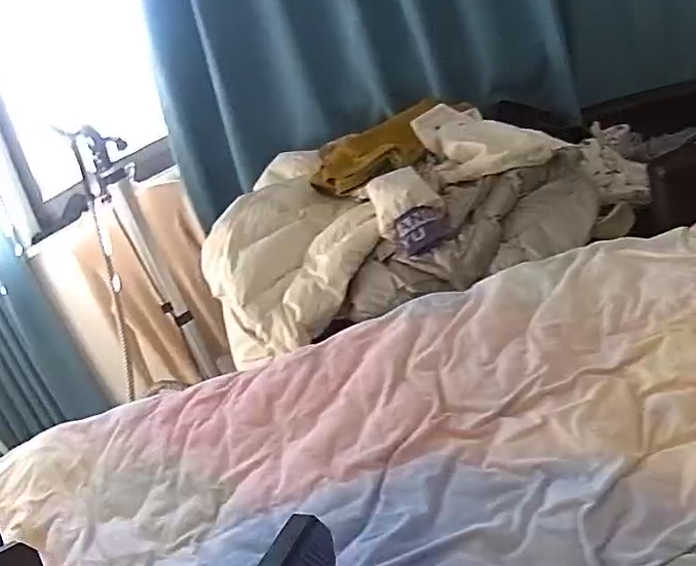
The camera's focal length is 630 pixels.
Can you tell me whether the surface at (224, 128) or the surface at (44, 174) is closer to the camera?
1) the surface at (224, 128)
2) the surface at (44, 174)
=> 1) the surface at (224, 128)
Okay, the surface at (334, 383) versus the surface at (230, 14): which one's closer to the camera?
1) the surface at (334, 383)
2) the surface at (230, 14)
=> 1) the surface at (334, 383)
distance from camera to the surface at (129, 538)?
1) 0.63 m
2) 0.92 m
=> 1) 0.63 m
